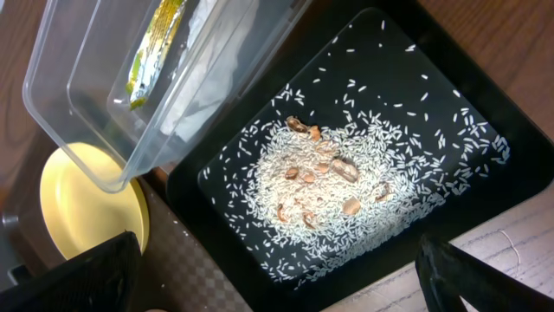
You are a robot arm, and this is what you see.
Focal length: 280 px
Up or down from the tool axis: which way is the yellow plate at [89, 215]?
down

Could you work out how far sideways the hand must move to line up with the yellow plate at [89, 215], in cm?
left 25.3

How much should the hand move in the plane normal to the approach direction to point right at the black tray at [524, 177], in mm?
right 179 / down 26

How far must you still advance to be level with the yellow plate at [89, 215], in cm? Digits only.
23.7

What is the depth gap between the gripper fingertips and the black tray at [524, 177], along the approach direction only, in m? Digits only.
0.104

